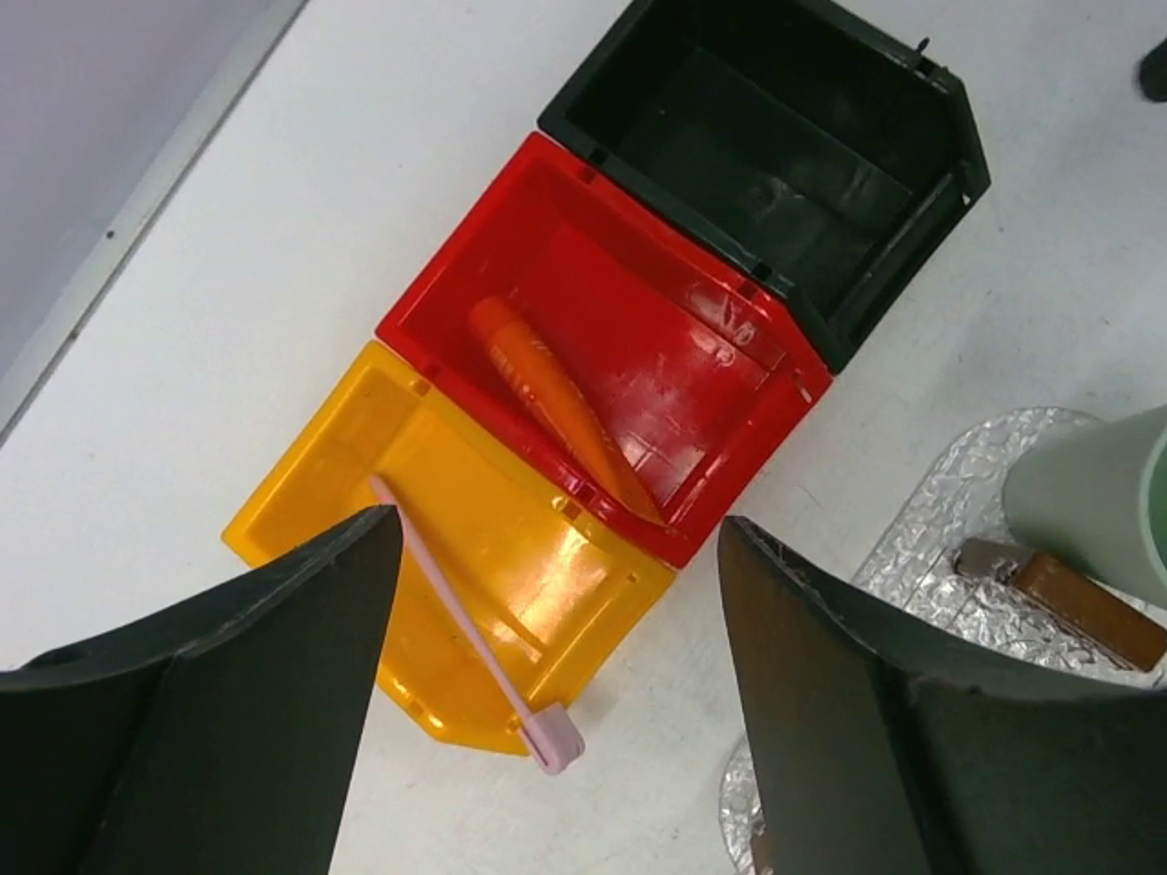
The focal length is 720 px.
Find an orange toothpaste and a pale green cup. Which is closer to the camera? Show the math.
Orange toothpaste: pixel (549, 392), depth ≈ 34.1 cm
Pale green cup: pixel (1084, 493), depth ≈ 27.0 cm
Depths: 27.0 < 34.1
Closer: pale green cup
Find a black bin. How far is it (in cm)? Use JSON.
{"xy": [799, 141], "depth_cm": 38.3}
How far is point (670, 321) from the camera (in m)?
0.386
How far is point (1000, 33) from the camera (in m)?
0.374
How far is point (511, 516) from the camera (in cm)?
39.2
